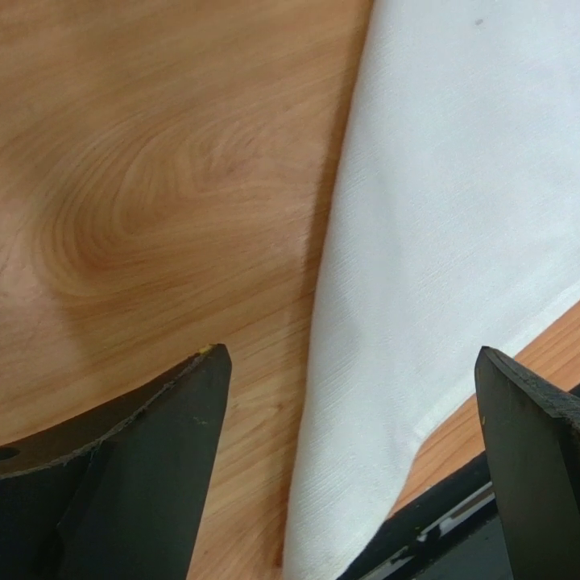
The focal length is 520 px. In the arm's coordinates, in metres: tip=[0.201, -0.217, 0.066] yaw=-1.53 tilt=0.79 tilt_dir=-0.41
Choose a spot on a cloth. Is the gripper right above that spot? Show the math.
Cloth: at (553, 115)
Spot straight below the gripper: (291, 317)
Gap right in the picture ≈ 0.121 m
Gap up in the picture ≈ 0.083 m
Picture right, in the arm's axes = (cos(yaw), sin(yaw)) = (cos(-1.53), sin(-1.53)) = (0.041, -0.999)
Picture up, in the arm's axes = (-sin(yaw), cos(yaw)) = (0.999, 0.041)
Move = gap right × picture right + gap up × picture up = 0.121 × (0.041, -0.999) + 0.083 × (0.999, 0.041) = (0.088, -0.117) m
Goal = tip + move = (0.201, -0.217) + (0.088, -0.117) = (0.289, -0.334) m
Distance to move = √(0.088² + (-0.117)²) = 0.146 m
Lined up (within 0.02 m)? 0.146 ≥ 0.02, so no
